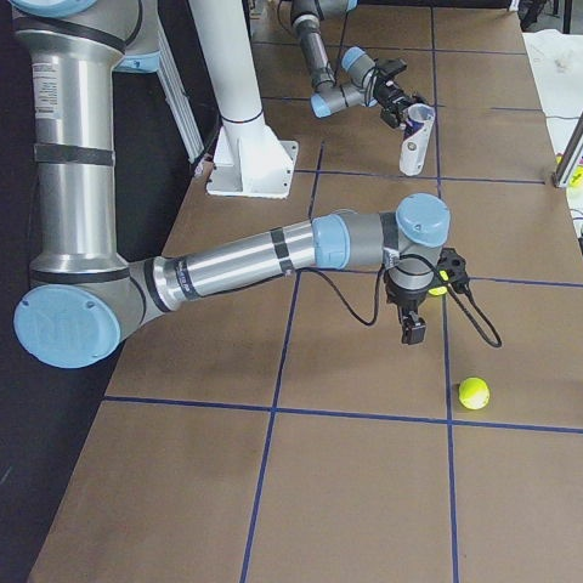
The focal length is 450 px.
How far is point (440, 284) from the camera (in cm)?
73.2
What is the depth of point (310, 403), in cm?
102.8
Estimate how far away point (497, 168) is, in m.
1.495
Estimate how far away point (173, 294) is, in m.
0.726
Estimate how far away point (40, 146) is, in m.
0.544
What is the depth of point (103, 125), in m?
0.570
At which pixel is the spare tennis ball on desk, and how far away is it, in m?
(579, 175), 1.549 m
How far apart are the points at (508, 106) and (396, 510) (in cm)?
146.8
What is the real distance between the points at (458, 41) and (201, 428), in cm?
185.8
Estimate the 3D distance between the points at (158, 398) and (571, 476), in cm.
92.2
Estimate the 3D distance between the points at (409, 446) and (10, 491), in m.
0.816
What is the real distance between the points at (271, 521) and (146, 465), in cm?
29.7
